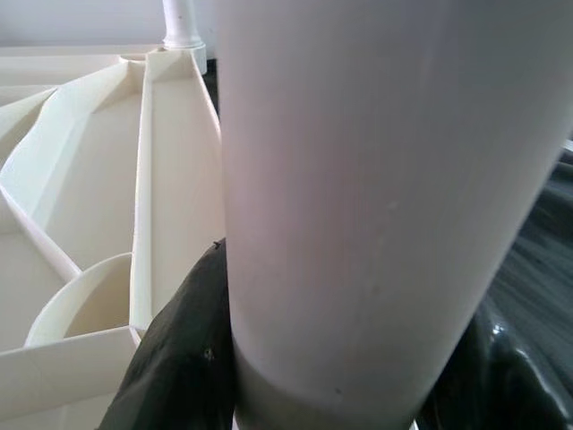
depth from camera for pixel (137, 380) 0.056m
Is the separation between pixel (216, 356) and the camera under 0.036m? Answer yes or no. No
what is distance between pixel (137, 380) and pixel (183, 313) 0.012m
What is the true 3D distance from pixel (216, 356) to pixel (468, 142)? 0.047m
